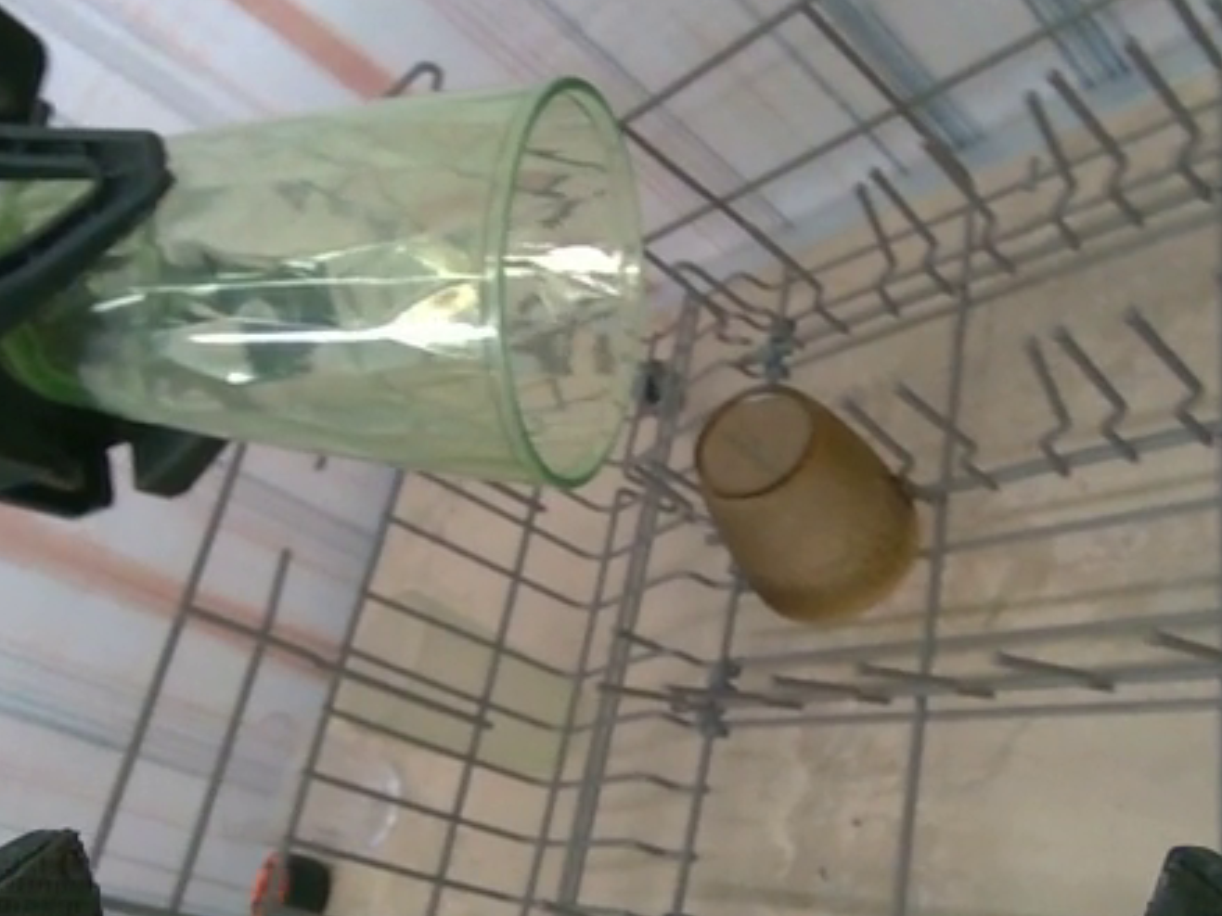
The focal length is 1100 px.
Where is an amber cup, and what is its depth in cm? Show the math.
Pixel: (814, 519)
Endpoints: (724, 404), (876, 599)
Apparent size = √((876 - 724)² + (599 - 404)²) = 247 px
Physical size ≈ 9.6 cm
Depth = focal length × physical size / apparent size = 1100 × 9.6 / 247 = 42.8 cm
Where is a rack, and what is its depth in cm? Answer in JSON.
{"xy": [1164, 354], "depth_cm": 42.1}
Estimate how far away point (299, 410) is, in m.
0.226
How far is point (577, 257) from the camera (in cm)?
23.9
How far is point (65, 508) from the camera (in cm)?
30.1
